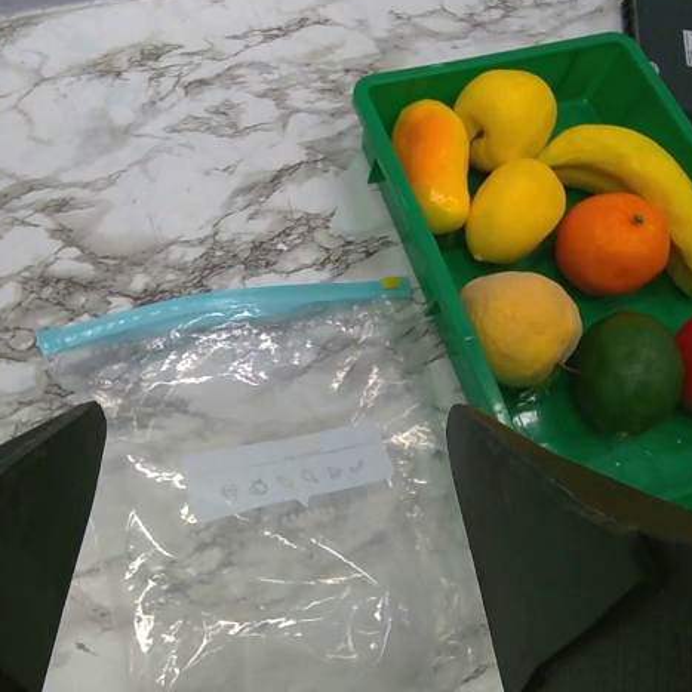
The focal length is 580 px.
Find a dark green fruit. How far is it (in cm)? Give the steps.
Position in the image: (627, 366)
Endpoints: (602, 318), (649, 427)
Apparent size = sqrt((649 - 602)**2 + (427 - 318)**2) = 119 px
Actual size ~ 7.6 cm
Depth = focal length * actual size / apparent size = 580 * 7.6 / 119 = 37.0 cm
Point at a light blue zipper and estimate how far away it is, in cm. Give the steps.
Position in the image: (205, 310)
Endpoints: (36, 339), (406, 279)
Apparent size = sqrt((406 - 36)**2 + (339 - 279)**2) = 375 px
Actual size ~ 26.2 cm
Depth = focal length * actual size / apparent size = 580 * 26.2 / 375 = 40.5 cm
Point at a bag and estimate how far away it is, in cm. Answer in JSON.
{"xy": [282, 529], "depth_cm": 37.8}
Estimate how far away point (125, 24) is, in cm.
54.2
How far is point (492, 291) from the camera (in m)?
0.377
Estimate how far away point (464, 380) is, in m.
0.401
